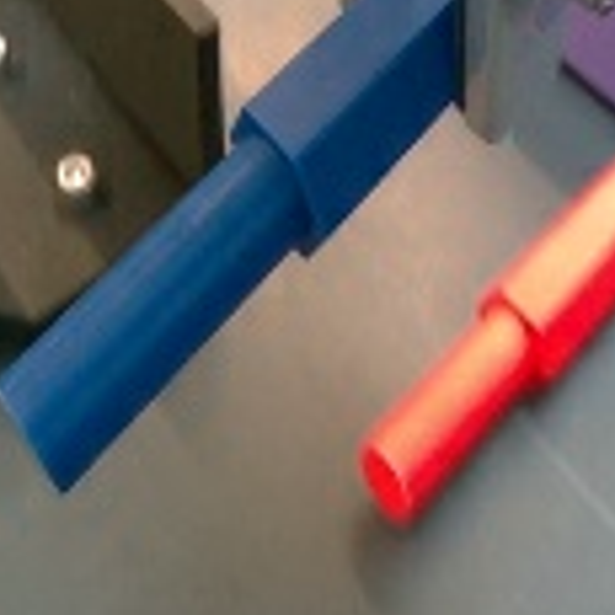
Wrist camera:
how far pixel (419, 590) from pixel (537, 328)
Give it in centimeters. 5.2 cm
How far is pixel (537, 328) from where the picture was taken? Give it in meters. 0.193 m
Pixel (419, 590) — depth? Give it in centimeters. 18.2 cm
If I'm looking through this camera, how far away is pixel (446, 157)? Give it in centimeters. 25.0 cm
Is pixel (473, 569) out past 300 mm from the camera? no
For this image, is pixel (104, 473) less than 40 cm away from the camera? yes
